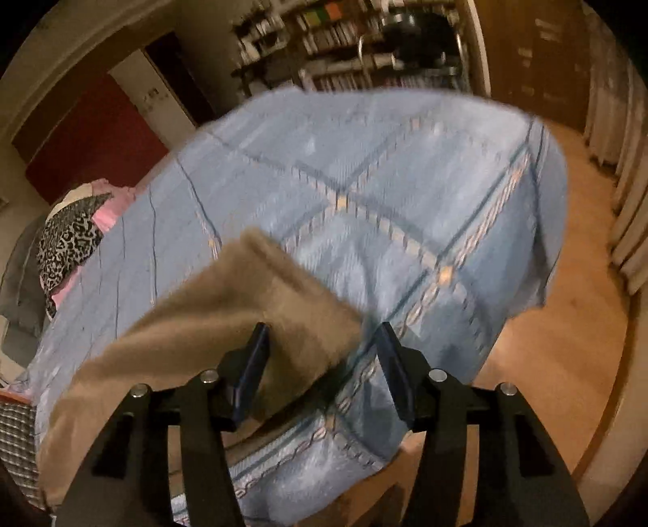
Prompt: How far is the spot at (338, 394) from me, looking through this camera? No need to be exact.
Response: ~0.14 meters

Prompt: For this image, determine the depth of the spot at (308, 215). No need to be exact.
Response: ~0.24 meters

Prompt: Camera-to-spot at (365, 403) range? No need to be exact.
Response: ~0.14 meters

